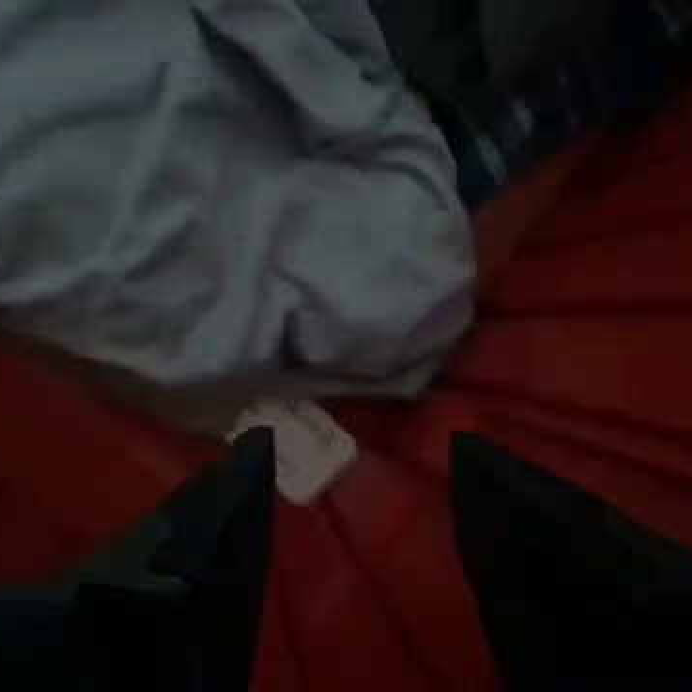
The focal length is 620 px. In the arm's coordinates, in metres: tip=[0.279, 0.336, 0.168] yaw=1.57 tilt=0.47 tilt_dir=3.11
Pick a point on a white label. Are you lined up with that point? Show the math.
White label: pixel (312, 444)
Spot straight below the gripper: (337, 441)
Gap right in the picture ~ -0.009 m
Gap up in the picture ~ -0.002 m
Picture right, in the arm's axes = (cos(yaw), sin(yaw)) = (cos(1.57), sin(1.57)) = (0.001, 1.000)
Picture up, in the arm's axes = (-sin(yaw), cos(yaw)) = (-1.000, 0.001)
Move = gap right * picture right + gap up * picture up = -0.009 * (0.001, 1.000) + (-0.002) * (-1.000, 0.001) = (0.002, -0.009) m
New position = tip + move = (0.279, 0.336) + (0.002, -0.009) = (0.281, 0.327) m
Length of the move = sqrt(0.002**2 + (-0.009)**2) = 0.009 m
Lined up (within 0.02 m)? 0.009 < 0.02, so yes
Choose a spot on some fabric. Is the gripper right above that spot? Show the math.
Fabric: pixel (145, 175)
Spot straight below the gripper: (337, 441)
Gap right in the picture ~ -0.059 m
Gap up in the picture ~ 0.079 m
Picture right, in the arm's axes = (cos(yaw), sin(yaw)) = (cos(1.57), sin(1.57)) = (0.001, 1.000)
Picture up, in the arm's axes = (-sin(yaw), cos(yaw)) = (-1.000, 0.001)
Move = gap right * picture right + gap up * picture up = -0.059 * (0.001, 1.000) + 0.079 * (-1.000, 0.001) = (-0.079, -0.059) m
New position = tip + move = (0.279, 0.336) + (-0.079, -0.059) = (0.200, 0.277) m
Length of the move = sqrt((-0.079)**2 + (-0.059)**2) = 0.099 m
Lined up (within 0.02 m)? 0.099 >= 0.02, so no
